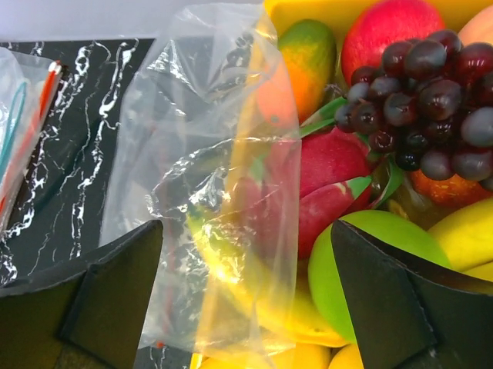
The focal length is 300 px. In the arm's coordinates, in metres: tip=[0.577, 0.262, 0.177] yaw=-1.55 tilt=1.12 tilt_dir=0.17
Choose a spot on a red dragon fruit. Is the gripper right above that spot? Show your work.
Red dragon fruit: pixel (330, 181)
Where the gripper would land: (268, 233)
Gap right in the picture ≈ 0.040 m
Gap up in the picture ≈ 0.035 m
Picture right, in the arm's axes = (cos(yaw), sin(yaw)) = (cos(-1.55), sin(-1.55)) = (0.021, -1.000)
Picture up, in the arm's axes = (-sin(yaw), cos(yaw)) = (1.000, 0.021)
Move = gap right · picture right + gap up · picture up = 0.040 · (0.021, -1.000) + 0.035 · (1.000, 0.021) = (0.036, -0.039) m
Target = tip + move = (0.577, 0.262) + (0.036, -0.039) = (0.613, 0.223) m
Length of the move = √(0.036² + (-0.039)²) = 0.053 m
Lined up (within 0.02 m)? 0.053 ≥ 0.02, so no
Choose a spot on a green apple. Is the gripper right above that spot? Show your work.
Green apple: pixel (399, 234)
Where the gripper would land: (268, 233)
Gap right in the picture ≈ 0.075 m
Gap up in the picture ≈ -0.003 m
Picture right, in the arm's axes = (cos(yaw), sin(yaw)) = (cos(-1.55), sin(-1.55)) = (0.021, -1.000)
Picture up, in the arm's axes = (-sin(yaw), cos(yaw)) = (1.000, 0.021)
Move = gap right · picture right + gap up · picture up = 0.075 · (0.021, -1.000) + (-0.003) · (1.000, 0.021) = (-0.001, -0.075) m
Target = tip + move = (0.577, 0.262) + (-0.001, -0.075) = (0.576, 0.187) m
Length of the move = √((-0.001)² + (-0.075)²) = 0.075 m
Lined up (within 0.02 m)? 0.075 ≥ 0.02, so no
